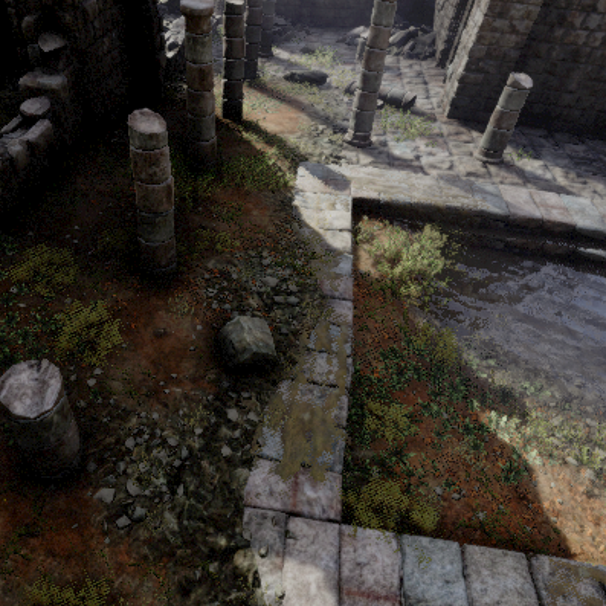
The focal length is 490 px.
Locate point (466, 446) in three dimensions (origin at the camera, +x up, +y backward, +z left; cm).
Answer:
(-192, -711, -216)

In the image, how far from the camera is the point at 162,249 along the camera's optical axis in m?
7.29

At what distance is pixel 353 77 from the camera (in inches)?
684

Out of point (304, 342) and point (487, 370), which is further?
point (487, 370)

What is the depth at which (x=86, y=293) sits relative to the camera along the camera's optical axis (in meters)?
6.93

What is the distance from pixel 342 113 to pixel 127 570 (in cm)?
1342

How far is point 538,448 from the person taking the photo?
24.5 feet

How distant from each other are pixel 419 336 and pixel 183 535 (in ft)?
16.6

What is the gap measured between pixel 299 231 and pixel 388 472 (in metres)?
4.96

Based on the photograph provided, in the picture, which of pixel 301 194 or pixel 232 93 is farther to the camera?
pixel 232 93

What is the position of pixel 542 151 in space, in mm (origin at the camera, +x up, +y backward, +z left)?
(4281, -14415, -6582)

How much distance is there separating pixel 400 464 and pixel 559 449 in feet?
7.96

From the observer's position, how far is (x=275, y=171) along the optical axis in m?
11.3

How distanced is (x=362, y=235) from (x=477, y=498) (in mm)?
5394

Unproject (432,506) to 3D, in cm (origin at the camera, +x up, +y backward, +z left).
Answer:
(-246, -641, -154)

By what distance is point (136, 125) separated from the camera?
5.99 metres

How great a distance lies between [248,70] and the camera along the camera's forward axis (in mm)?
15319

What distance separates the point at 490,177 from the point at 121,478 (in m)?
11.2

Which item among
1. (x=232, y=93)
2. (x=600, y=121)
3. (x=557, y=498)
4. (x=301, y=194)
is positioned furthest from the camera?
(x=600, y=121)

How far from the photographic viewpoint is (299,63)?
18062 millimetres

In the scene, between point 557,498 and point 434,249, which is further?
point 434,249

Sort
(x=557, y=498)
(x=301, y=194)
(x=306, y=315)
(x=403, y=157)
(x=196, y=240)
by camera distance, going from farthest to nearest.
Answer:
(x=403, y=157) → (x=301, y=194) → (x=196, y=240) → (x=306, y=315) → (x=557, y=498)

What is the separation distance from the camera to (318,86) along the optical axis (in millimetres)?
16617
